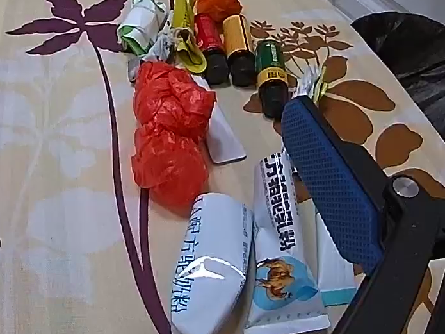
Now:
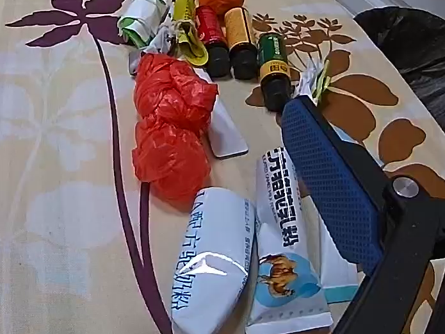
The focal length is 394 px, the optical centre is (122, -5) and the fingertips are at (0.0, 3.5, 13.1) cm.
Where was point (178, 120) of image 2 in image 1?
[177, 127]
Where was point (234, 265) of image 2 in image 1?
[231, 269]
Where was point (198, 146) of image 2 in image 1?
[196, 152]
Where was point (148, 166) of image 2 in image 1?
[147, 172]
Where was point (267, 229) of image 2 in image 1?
[265, 234]
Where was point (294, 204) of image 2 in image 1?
[291, 209]
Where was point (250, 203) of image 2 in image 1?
[248, 208]
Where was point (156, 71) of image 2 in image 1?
[155, 79]
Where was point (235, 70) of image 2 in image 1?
[233, 77]
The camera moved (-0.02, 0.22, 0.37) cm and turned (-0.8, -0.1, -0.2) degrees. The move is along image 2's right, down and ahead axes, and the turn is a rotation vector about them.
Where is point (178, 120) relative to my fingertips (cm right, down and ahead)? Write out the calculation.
Match in image 1: (177, 127)
Lens distortion: small
Corrected for the turn = (177, 127) rotated by (0.8, 0.1, 0.2) degrees = (177, 121)
Shift in x = 177 - 178 = -1 px, too small to triangulate
Depth ≈ 22.0 cm
Right of the camera ≈ 3.3 cm
Down from the camera ≈ 7.3 cm
Offset = (right, down, depth) - fingertips = (3.3, 7.3, 22.0) - (0.0, 3.5, 13.1) = (3.3, 3.8, 8.9) cm
Is that point where the fingertips would close? no
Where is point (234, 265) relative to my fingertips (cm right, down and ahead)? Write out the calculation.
Match in image 1: (231, 269)
Lens distortion: too large to triangulate
Depth ≈ 14.2 cm
Right of the camera ≈ 5.0 cm
Down from the camera ≈ 12.2 cm
Offset = (right, down, depth) - fingertips = (5.0, 12.2, 14.2) - (0.0, 3.5, 13.1) = (5.0, 8.7, 1.1) cm
Is that point where the fingertips would close? no
